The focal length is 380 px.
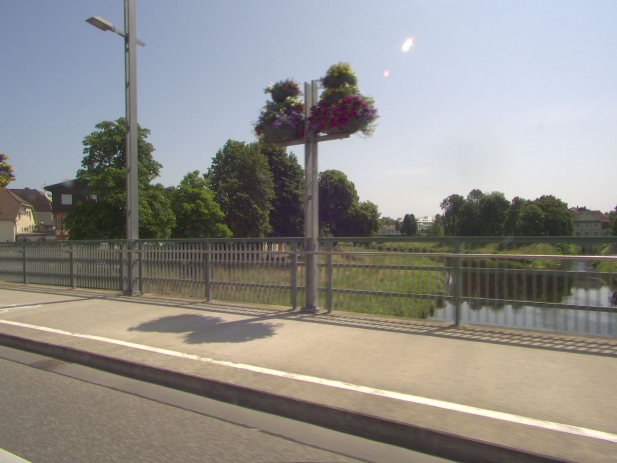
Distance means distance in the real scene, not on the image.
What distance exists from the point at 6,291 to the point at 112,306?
468 centimetres

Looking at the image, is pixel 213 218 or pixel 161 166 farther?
pixel 213 218

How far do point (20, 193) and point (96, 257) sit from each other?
2958 inches

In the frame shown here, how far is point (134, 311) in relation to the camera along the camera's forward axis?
7110 mm

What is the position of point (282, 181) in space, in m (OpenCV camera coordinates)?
(-3.91, -7.08, 55.53)

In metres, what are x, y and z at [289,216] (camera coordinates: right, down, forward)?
(-2.80, -2.13, 54.48)

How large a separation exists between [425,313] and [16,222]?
59420 millimetres

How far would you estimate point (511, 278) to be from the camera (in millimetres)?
5438

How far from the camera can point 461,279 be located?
223 inches

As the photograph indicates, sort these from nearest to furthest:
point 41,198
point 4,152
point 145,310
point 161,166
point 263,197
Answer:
point 145,310 < point 4,152 < point 161,166 < point 263,197 < point 41,198

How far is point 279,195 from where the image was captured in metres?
55.3

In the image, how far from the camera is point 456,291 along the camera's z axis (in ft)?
18.6

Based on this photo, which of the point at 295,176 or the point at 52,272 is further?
the point at 295,176

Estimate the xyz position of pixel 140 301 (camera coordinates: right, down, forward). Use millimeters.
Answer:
(-3632, 1462, 8094)

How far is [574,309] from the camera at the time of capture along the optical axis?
5.06 metres

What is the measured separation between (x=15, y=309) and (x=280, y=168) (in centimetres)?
4965

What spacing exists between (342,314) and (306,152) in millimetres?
25809

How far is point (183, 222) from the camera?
4074cm

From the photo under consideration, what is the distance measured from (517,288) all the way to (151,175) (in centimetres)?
3448

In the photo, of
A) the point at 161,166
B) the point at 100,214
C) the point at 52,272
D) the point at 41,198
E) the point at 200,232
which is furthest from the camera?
the point at 41,198

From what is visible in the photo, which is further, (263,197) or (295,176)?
(295,176)

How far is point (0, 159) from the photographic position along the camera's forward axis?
482 inches

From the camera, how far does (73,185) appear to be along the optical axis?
172ft
